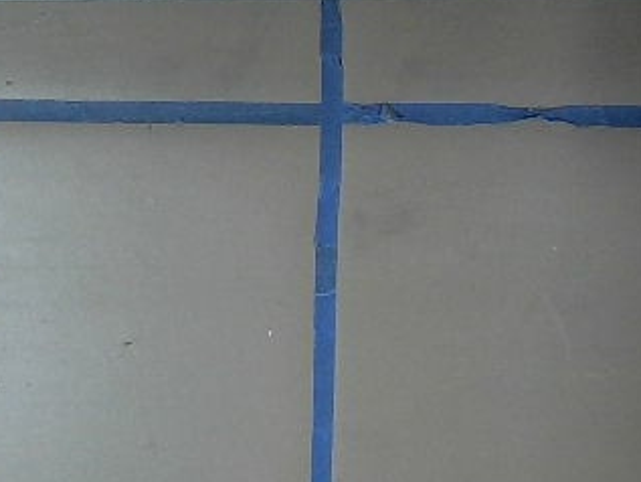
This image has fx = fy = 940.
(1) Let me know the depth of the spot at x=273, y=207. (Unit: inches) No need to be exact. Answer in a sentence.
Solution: The camera is separated from the spot at x=273, y=207 by 17 in.
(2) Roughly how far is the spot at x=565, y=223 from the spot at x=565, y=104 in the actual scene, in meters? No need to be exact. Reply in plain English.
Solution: Straight-line distance, the spot at x=565, y=223 to the spot at x=565, y=104: 0.06 m.
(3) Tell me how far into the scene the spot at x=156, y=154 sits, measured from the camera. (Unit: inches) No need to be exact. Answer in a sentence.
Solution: The spot at x=156, y=154 has a depth from the camera of 17 in.
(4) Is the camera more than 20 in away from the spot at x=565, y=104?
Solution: No.
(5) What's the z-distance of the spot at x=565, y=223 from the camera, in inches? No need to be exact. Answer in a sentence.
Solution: The distance from the camera to the spot at x=565, y=223 is 17 in.
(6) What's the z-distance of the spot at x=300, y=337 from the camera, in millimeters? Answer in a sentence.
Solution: The spot at x=300, y=337 sits 447 mm from the camera.
